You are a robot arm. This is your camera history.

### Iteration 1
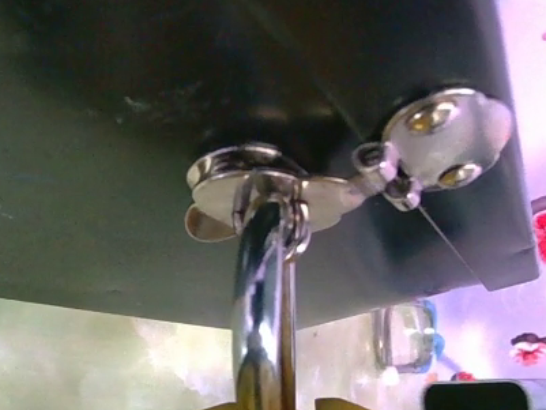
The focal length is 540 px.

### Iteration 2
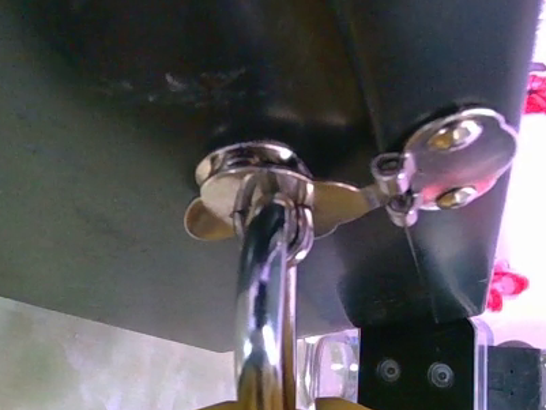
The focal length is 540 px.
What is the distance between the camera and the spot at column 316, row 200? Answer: 7.9 cm
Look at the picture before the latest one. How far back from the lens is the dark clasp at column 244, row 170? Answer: 7.1 cm
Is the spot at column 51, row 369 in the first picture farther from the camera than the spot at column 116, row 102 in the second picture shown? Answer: yes
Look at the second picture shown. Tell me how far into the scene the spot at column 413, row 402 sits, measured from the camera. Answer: 17.8 cm
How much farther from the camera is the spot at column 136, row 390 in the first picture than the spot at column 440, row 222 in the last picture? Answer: 6.1 cm
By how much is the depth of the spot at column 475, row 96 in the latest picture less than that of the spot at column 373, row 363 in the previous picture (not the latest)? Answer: 31.5 cm
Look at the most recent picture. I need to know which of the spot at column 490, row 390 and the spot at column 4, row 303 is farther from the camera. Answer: the spot at column 490, row 390
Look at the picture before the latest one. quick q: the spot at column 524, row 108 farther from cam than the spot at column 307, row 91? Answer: yes
